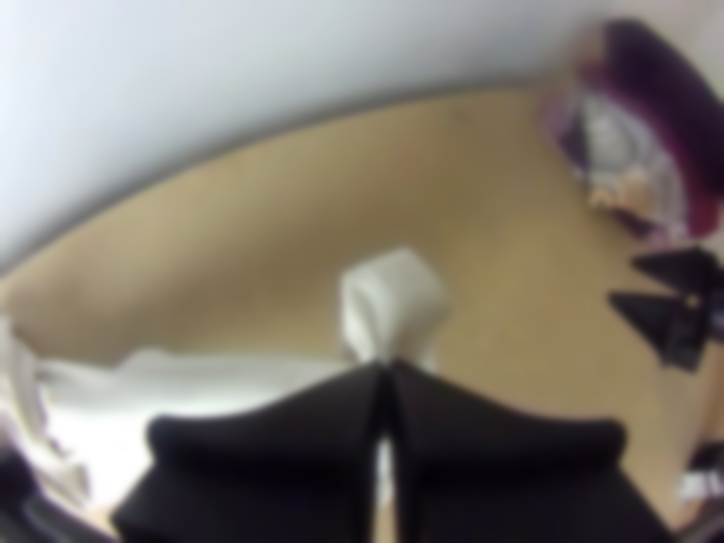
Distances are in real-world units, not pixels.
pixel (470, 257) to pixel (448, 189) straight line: 3.3 in
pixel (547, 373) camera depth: 11.7 in
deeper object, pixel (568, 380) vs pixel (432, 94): pixel (432, 94)
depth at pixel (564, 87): 19.1 in
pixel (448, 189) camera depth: 14.4 in
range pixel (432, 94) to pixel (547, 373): 20.3 in
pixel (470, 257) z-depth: 13.2 in
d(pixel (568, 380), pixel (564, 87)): 20.0 in
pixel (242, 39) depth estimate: 12.7 in
